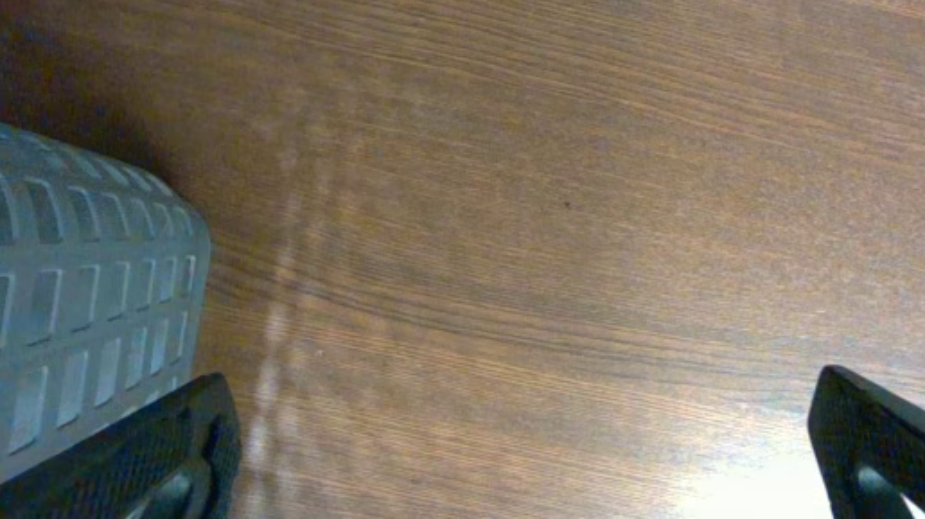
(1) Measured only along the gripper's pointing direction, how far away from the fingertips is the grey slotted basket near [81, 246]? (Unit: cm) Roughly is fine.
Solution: 12 cm
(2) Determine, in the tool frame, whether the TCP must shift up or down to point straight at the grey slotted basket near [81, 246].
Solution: down
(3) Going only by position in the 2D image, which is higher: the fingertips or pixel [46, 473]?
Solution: the fingertips
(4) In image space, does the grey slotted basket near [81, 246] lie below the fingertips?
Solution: no
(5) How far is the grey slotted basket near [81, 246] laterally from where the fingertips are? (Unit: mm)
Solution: 173 mm to the left
